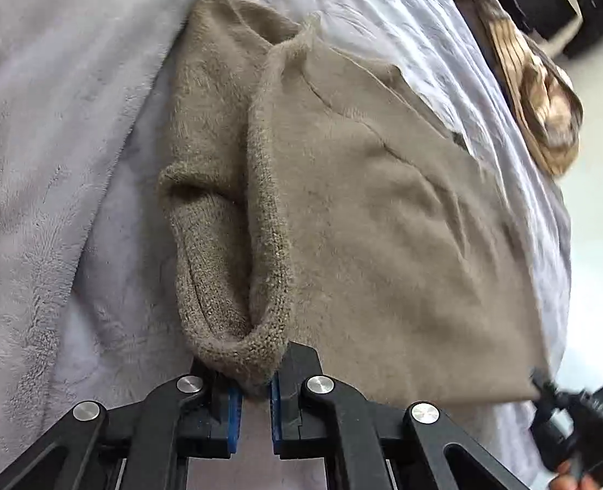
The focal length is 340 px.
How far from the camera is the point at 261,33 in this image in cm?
21.1

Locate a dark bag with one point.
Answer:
[582,1]

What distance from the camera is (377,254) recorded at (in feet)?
0.760

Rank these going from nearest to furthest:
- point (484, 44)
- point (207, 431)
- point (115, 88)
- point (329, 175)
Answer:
point (207, 431), point (115, 88), point (329, 175), point (484, 44)

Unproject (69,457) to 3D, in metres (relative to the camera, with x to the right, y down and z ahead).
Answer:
(-0.045, 0.045, 0.046)

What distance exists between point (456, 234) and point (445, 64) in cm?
26.5

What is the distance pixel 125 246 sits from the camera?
0.458 feet

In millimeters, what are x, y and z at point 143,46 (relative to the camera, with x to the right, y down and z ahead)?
(-87, -115, 152)

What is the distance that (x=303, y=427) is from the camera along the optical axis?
0.072 metres

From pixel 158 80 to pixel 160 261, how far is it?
0.341 ft

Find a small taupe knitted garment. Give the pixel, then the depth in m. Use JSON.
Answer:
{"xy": [363, 209], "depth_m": 0.235}

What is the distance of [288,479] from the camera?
0.533ft

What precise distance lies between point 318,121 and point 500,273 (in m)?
0.299

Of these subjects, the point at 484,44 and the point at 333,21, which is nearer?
the point at 333,21

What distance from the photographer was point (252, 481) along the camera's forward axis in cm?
15.1

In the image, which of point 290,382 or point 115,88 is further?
point 115,88

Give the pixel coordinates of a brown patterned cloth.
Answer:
(533, 88)

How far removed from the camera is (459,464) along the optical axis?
0.194 ft

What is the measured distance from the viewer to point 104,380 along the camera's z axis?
0.121m

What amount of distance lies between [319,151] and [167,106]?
104 millimetres
